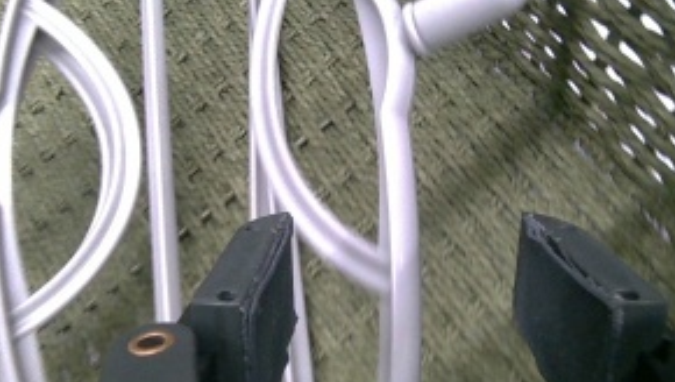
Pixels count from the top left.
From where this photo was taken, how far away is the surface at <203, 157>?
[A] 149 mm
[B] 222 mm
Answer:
B
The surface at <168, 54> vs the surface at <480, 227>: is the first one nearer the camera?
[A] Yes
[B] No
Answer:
B
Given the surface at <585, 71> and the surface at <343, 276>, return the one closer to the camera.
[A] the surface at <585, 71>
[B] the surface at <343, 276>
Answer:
A
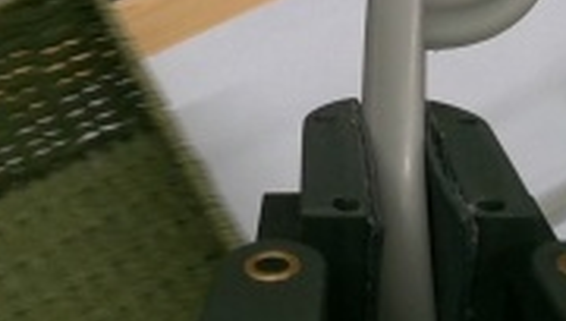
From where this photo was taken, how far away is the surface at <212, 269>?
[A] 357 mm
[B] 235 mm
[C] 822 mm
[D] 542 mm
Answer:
A
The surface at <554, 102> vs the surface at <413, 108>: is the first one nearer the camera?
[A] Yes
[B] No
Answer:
B
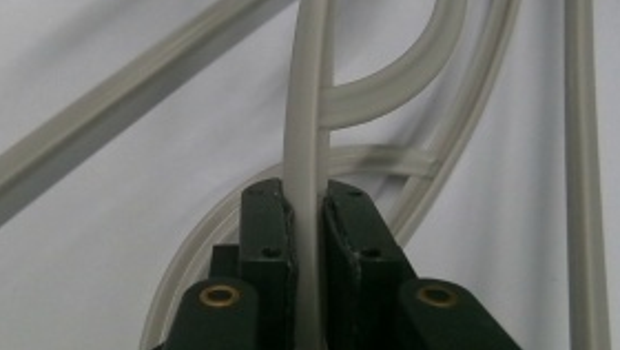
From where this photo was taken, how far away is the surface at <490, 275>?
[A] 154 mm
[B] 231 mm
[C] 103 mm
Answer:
A
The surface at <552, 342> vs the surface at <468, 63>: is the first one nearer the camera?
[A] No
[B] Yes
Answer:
B
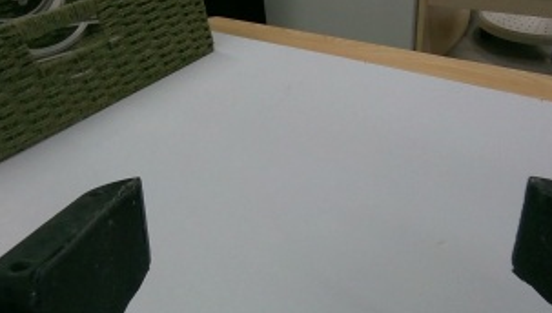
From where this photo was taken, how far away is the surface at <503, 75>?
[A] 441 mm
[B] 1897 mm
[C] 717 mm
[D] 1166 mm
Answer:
A
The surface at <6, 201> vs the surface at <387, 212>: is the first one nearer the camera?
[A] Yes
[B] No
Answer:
B
